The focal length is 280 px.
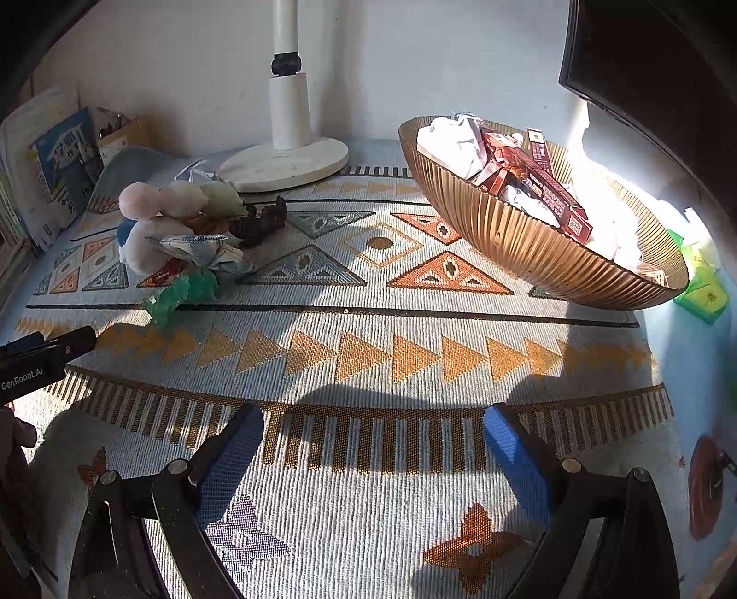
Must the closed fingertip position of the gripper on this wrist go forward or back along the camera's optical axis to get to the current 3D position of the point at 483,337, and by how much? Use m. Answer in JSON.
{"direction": "forward", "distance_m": 0.023}

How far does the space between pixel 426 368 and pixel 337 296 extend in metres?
0.067

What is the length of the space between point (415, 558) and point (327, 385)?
3.52 inches

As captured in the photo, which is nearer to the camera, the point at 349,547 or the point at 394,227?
the point at 349,547

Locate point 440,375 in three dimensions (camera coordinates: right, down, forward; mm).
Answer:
(34, 25, 138)

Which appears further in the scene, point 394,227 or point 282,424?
point 394,227

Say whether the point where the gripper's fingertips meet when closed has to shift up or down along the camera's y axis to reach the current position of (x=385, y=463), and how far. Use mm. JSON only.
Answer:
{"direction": "down", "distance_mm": 22}

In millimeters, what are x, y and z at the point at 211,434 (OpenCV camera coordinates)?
(-76, 51, 113)

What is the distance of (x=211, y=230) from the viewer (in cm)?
20.9

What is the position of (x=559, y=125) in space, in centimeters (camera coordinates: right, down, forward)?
(28.6, -30.6, 27.7)

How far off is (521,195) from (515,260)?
6.5cm

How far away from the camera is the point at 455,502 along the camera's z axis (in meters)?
0.100

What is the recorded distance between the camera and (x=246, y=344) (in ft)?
0.472

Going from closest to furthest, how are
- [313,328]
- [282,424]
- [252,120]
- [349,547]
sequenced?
[349,547]
[282,424]
[313,328]
[252,120]

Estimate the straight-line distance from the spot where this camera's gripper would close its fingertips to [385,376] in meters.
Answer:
0.015

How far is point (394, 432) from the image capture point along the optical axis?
120 millimetres

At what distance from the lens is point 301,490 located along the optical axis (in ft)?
0.335

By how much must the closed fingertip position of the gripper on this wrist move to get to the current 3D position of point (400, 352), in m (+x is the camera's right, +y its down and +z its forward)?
(0.014, -0.023, 0.016)

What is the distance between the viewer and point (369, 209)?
0.228 m

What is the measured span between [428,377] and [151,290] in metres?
0.205

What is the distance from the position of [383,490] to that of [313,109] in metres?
0.432

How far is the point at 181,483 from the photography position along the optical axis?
0.187ft

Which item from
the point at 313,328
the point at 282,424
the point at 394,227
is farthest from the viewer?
the point at 394,227

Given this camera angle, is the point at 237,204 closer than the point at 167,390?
No

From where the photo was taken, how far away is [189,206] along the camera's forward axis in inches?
6.87

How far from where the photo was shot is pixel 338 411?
4.90 inches

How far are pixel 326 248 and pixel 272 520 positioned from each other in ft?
0.556
